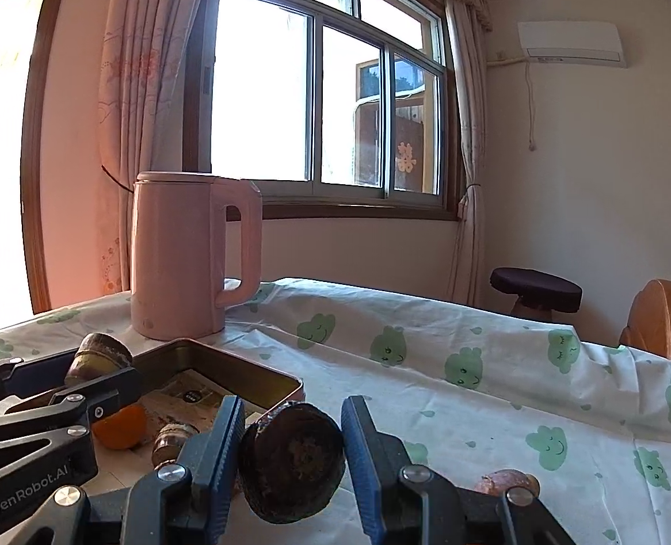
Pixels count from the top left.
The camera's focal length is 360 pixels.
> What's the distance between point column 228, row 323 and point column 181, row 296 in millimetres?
90 mm
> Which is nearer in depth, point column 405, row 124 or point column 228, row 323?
point column 228, row 323
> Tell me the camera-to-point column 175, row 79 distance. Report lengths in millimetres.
899 mm
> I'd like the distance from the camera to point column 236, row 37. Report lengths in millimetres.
1185 mm
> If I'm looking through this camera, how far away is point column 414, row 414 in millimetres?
300 mm
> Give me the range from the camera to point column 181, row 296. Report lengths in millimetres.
415 mm
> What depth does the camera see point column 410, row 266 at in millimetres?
2053 mm
